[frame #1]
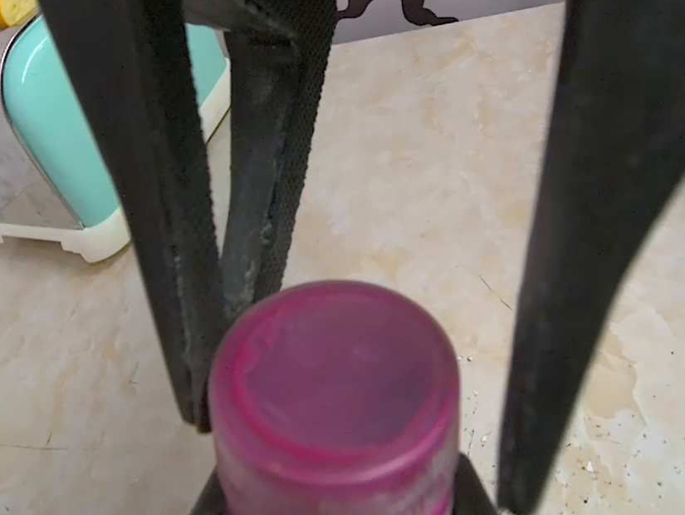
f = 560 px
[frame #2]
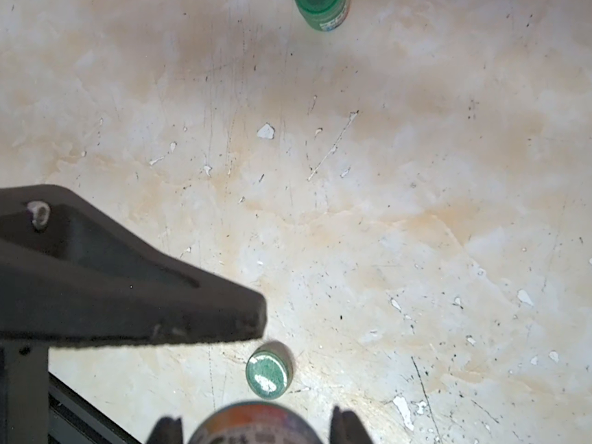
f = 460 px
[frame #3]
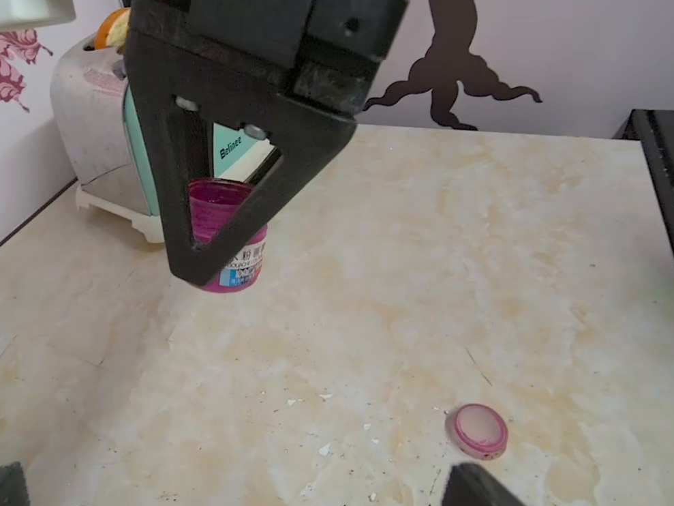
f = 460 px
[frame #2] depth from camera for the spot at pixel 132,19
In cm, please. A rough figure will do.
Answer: 37
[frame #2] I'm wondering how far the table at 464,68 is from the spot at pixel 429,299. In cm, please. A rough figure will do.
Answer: 15
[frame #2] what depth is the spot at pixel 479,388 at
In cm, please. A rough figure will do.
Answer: 32
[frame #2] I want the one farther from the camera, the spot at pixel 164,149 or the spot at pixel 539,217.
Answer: spot at pixel 164,149
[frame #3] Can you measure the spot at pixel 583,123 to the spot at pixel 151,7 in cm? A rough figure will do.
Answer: 71
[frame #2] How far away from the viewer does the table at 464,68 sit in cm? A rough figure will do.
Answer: 31
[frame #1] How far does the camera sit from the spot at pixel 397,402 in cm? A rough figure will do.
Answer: 7
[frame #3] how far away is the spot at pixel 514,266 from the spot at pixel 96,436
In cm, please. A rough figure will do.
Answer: 40
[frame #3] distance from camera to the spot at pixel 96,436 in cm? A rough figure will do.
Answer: 34
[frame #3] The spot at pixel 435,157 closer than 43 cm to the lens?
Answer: No
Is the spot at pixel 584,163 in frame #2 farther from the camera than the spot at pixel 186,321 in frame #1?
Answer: Yes
